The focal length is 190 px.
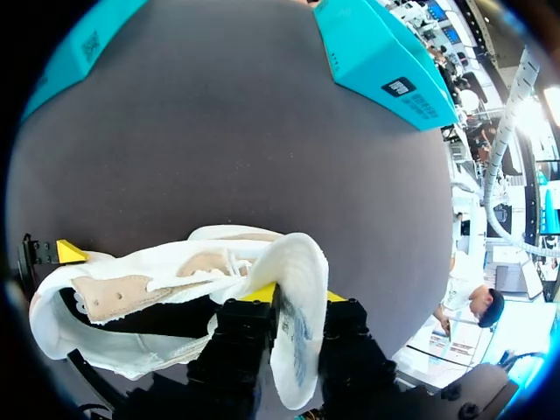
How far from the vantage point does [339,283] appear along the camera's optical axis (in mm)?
244

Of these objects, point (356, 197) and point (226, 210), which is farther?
point (356, 197)

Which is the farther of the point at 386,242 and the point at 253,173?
the point at 386,242

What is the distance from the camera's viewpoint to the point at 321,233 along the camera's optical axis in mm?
229

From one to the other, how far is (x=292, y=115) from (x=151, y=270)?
0.758ft

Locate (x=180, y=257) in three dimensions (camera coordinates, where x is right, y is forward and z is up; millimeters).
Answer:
(-93, 130, -35)

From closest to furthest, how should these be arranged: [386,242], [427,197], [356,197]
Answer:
[356,197]
[386,242]
[427,197]

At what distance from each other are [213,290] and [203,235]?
5.0 cm

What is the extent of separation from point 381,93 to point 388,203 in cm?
21.3

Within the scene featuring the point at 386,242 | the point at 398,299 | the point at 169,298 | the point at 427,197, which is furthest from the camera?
the point at 427,197

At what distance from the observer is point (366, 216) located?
26.9 centimetres

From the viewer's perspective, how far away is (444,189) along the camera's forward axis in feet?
1.624

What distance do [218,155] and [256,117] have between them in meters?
0.065

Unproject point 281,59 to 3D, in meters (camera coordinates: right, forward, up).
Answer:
(-0.017, 0.202, 0.234)

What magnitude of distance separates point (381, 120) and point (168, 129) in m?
0.362

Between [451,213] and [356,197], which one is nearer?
[356,197]

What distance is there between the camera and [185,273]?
0.129m

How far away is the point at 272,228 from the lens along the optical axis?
0.199 meters

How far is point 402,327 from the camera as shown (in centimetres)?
35.6

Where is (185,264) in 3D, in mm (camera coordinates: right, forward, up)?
(-89, 131, -41)

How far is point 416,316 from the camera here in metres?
0.400

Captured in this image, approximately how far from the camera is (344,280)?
248 mm

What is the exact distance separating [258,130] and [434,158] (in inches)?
22.45
